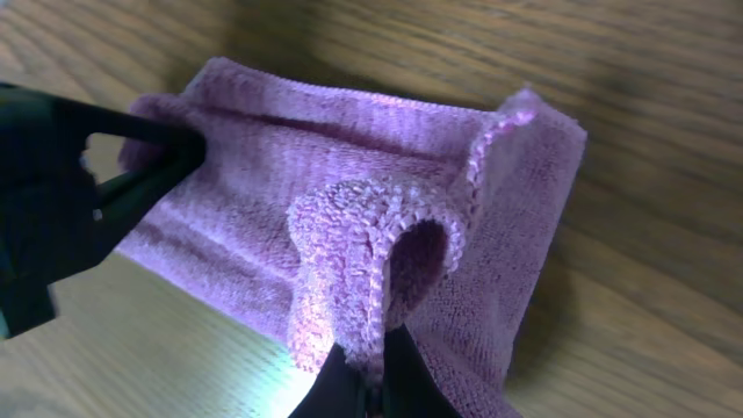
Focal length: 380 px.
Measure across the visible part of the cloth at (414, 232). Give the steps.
Physical size ≈ 17.1 cm
Edge pixels: (189, 176), (541, 264)
Size in the image = √((541 − 189)² + (264 − 176)²) = 363 px
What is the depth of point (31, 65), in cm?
24.9
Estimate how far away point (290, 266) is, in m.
0.172
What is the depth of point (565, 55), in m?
0.147
